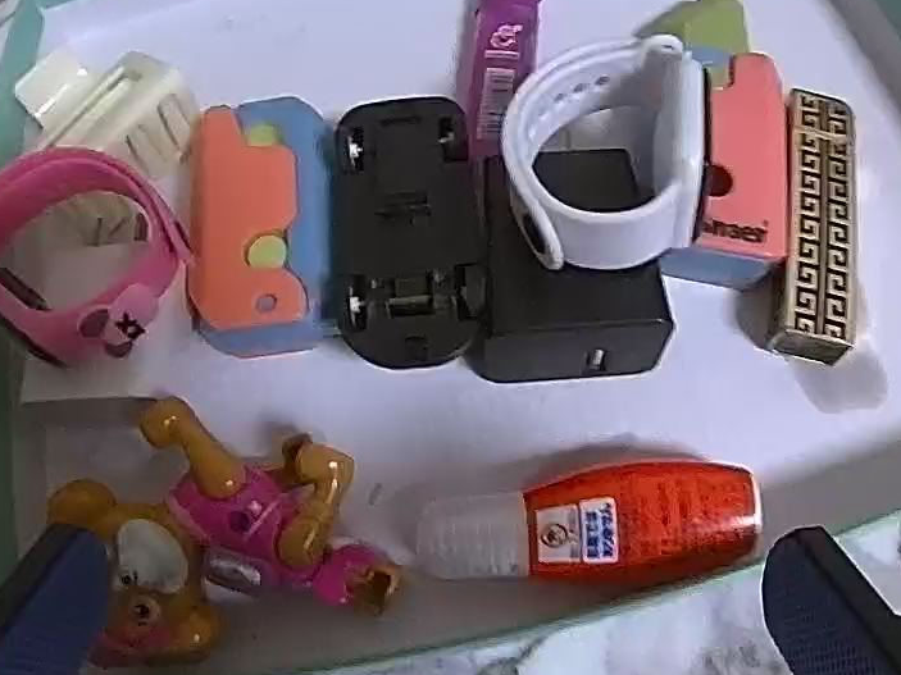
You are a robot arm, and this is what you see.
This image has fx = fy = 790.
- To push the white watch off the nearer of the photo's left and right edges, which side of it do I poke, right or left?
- Left.
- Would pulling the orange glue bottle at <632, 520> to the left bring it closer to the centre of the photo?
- Yes.
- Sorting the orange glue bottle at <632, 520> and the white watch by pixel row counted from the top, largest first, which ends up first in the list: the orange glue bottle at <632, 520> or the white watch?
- The orange glue bottle.
